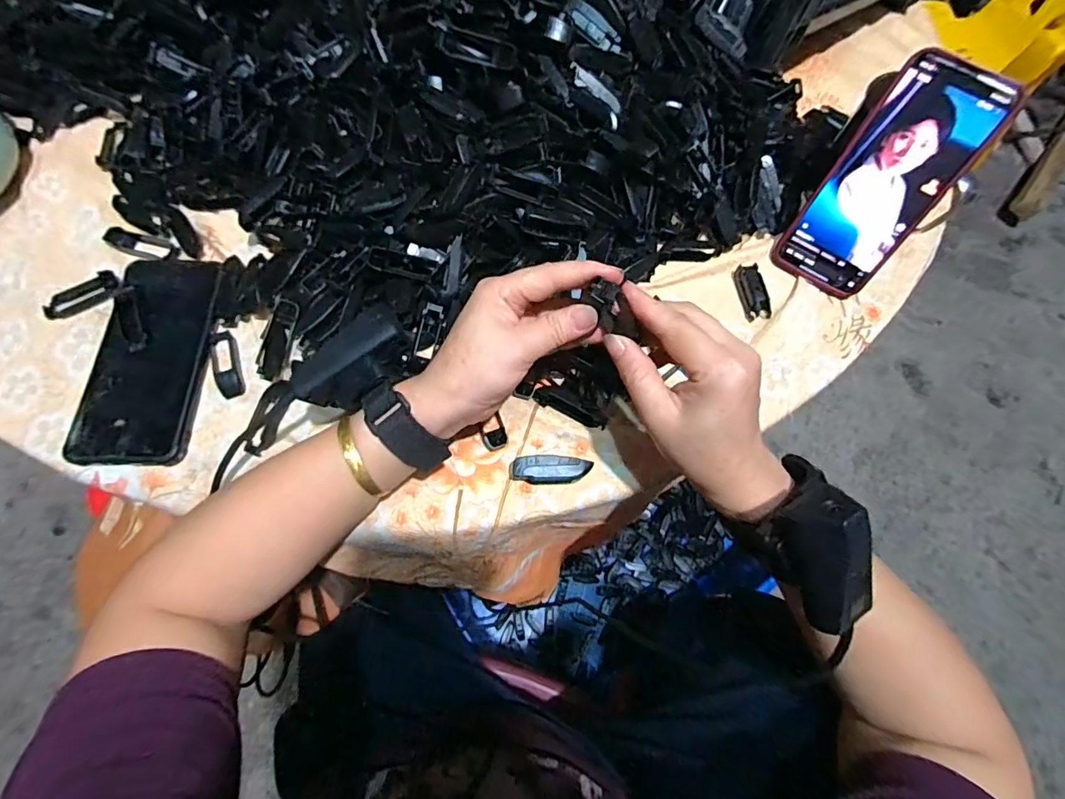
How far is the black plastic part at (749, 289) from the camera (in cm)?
40.7
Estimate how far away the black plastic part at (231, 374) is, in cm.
36.9
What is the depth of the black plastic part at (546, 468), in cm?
34.2
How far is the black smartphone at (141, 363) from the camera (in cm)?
36.4
